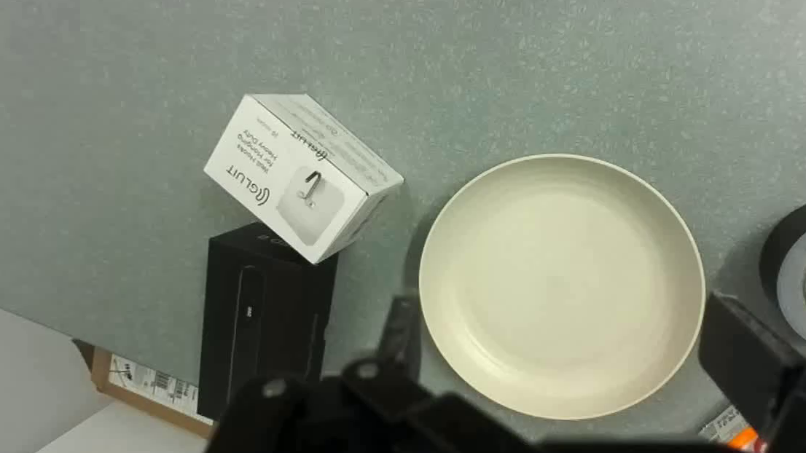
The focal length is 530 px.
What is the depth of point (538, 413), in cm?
52.1
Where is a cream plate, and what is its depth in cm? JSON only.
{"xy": [562, 225], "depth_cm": 49.3}
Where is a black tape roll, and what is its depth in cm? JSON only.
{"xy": [796, 297], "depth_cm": 41.5}
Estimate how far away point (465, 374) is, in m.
0.525
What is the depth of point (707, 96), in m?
0.440
